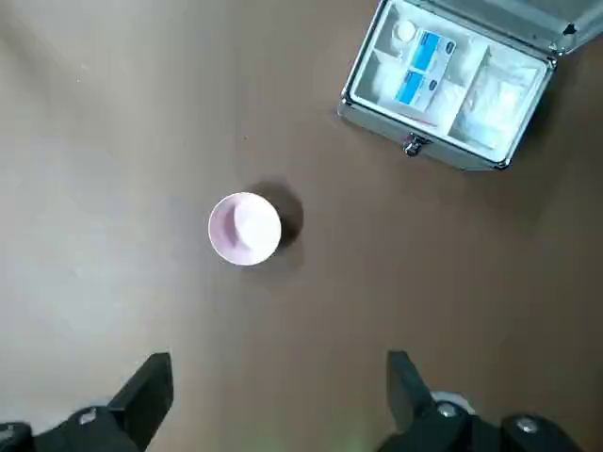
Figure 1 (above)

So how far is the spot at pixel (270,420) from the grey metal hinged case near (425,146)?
roughly 56.2 cm

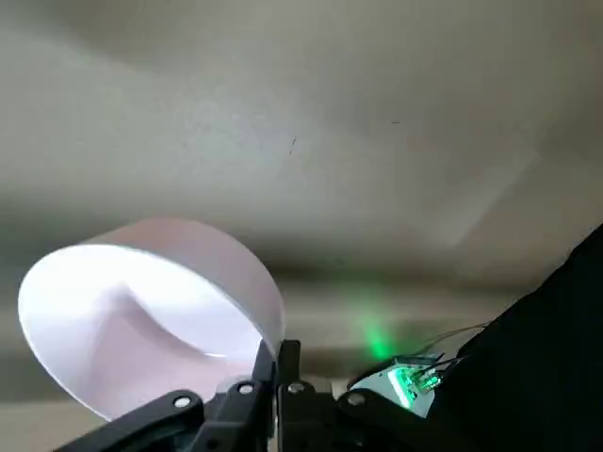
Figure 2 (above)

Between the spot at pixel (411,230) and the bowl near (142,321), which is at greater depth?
the spot at pixel (411,230)

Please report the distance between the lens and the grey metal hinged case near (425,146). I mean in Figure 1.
roughly 56.1 cm

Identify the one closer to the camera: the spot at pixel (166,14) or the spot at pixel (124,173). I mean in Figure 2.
the spot at pixel (166,14)

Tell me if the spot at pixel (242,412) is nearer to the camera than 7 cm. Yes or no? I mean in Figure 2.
no

